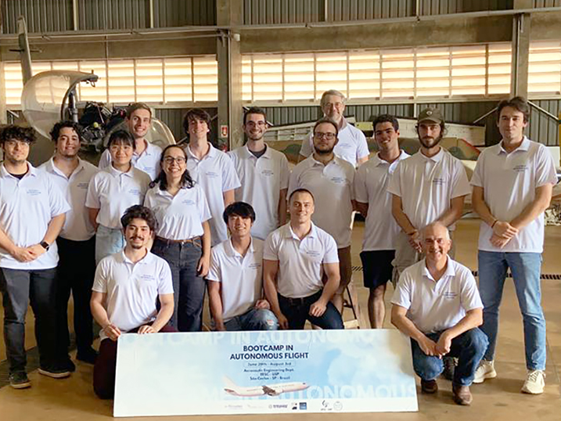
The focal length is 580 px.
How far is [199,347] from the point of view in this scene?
3.18 m

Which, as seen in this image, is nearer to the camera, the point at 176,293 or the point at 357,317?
the point at 176,293

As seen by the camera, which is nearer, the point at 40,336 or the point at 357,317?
the point at 40,336

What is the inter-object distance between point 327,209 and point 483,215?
3.21 feet

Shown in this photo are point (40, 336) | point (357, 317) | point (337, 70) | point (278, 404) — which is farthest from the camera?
point (337, 70)

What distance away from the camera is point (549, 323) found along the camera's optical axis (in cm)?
509

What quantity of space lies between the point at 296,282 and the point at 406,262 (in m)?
0.77

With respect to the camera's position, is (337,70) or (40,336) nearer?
(40,336)

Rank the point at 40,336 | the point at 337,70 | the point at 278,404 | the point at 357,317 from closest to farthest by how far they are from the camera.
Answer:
the point at 278,404
the point at 40,336
the point at 357,317
the point at 337,70

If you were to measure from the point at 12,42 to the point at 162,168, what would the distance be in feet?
48.1

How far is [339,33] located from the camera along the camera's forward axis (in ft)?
47.7

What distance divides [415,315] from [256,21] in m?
12.7

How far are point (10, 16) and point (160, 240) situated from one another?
604 inches

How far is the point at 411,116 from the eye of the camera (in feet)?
47.2

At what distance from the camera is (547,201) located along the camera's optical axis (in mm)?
3320

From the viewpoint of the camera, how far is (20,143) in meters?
3.34

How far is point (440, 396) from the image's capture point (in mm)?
3373

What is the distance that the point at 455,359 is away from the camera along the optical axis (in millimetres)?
3678

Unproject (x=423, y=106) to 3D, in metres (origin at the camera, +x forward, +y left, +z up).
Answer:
(14.32, -3.49, 2.55)

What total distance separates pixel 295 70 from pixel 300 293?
477 inches

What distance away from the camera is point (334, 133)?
12.6ft

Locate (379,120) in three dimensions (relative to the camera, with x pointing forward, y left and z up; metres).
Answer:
(3.84, -0.65, 0.59)

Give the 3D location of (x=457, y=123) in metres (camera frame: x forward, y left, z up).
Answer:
(14.04, -4.23, 2.09)
